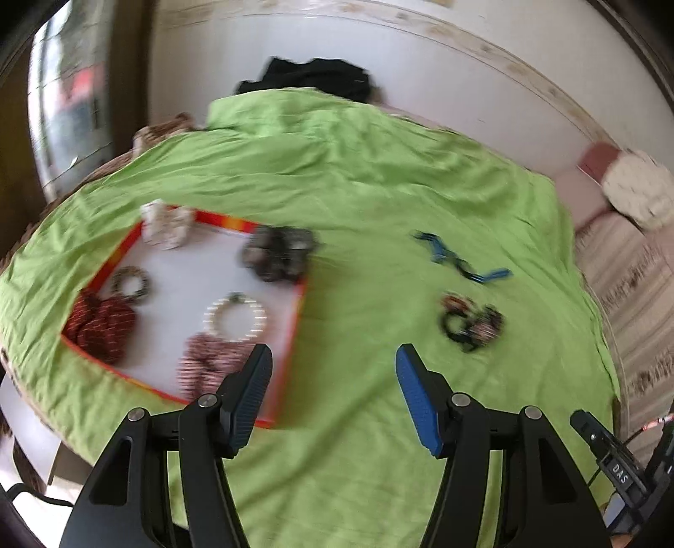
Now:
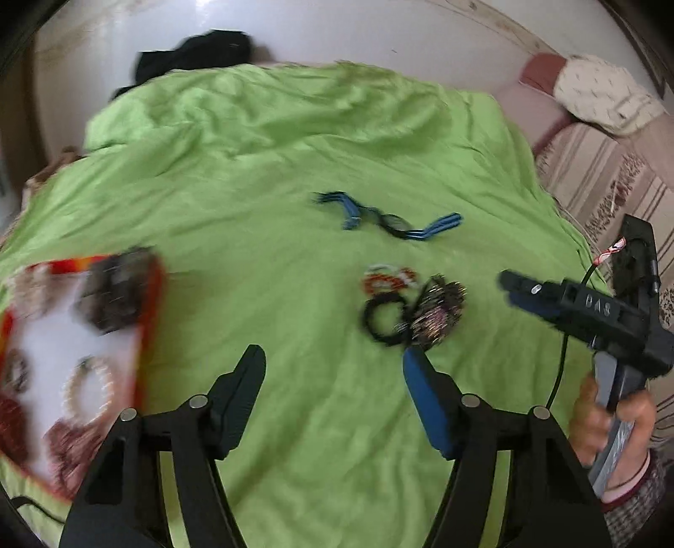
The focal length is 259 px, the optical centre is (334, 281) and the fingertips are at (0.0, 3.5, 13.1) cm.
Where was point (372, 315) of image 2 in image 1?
[447, 319]
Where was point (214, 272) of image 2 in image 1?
[346, 265]
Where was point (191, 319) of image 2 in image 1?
[331, 290]
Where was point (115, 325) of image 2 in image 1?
[273, 277]
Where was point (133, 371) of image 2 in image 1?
[293, 313]
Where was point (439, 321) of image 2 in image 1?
[487, 331]
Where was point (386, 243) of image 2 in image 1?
[458, 278]
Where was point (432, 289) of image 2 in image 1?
[484, 313]
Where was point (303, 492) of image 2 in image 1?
[398, 416]
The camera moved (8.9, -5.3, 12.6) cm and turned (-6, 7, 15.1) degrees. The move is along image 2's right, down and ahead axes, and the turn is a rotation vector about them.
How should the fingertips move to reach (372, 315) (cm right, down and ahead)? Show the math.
In image 1: (447, 319)
Lens distortion: small
Without the rotation = (447, 319) rotated by (6, -7, -15.1) degrees = (413, 266)
Parallax in y = 266 - 315 = -49 px
Pixels from centre = 266 - 281 = -15 px
Depth = (focal length · move down - pixels from centre · move ahead) / parallax = (259 · (-5.3) - (-15) · 12.6) / (-49) = (-1372.7 - (-189)) / (-49) = -1183.7 / (-49) = 24.2 cm
Right of the camera = (x - centre x) · depth / focal length = (372 - 334) · 24.2 / 259 = 3.6 cm
Down from the camera = (y - centre y) · depth / focal length = (315 - 281) · 24.2 / 259 = 3.2 cm
Offset = (right, down, depth) - fingertips = (3.6, 3.2, 24.2) - (0.0, 3.5, 13.1) = (3.6, -0.3, 11.1) cm
Between the fingers? no
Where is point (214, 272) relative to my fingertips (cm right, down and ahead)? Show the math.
In image 1: (346, 265)
Lens distortion: too large to triangulate
Depth ≈ 25.4 cm
Right of the camera ≈ -12.8 cm
Down from the camera ≈ -0.9 cm
Offset = (right, down, depth) - fingertips = (-12.8, -0.9, 25.4) - (0.0, 3.5, 13.1) = (-12.8, -4.4, 12.3) cm
Between the fingers? no
